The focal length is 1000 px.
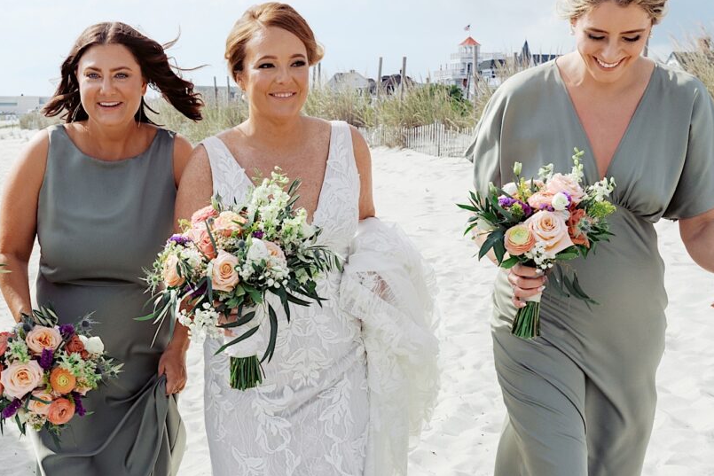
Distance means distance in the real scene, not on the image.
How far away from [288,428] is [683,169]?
163 cm

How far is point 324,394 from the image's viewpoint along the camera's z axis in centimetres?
363

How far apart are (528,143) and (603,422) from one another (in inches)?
39.3

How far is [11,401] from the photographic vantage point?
319cm

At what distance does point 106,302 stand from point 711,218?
2.16m

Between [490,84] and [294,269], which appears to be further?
[490,84]

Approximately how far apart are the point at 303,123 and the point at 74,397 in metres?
1.38

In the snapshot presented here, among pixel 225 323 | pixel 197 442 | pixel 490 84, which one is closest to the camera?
pixel 225 323

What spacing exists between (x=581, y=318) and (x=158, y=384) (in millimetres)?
1550

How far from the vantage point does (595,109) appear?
3532 millimetres

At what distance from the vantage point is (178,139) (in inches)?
151

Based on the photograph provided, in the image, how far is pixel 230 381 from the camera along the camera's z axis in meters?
3.47

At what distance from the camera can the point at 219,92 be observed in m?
42.6

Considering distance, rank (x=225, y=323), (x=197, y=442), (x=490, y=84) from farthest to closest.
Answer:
(x=490, y=84) → (x=197, y=442) → (x=225, y=323)

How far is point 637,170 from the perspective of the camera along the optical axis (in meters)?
3.46

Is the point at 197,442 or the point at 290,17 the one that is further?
the point at 197,442

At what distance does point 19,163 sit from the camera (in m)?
3.63

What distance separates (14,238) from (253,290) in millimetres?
1136

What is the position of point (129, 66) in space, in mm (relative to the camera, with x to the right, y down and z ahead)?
(-829, -622, 3618)

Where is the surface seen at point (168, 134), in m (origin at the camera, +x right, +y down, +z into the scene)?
(-0.73, -0.40, 3.84)

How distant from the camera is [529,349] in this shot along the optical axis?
3.45 meters

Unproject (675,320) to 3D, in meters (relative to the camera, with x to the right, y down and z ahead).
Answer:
(2.65, 0.71, 8.75)

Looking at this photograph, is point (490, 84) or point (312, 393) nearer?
point (312, 393)
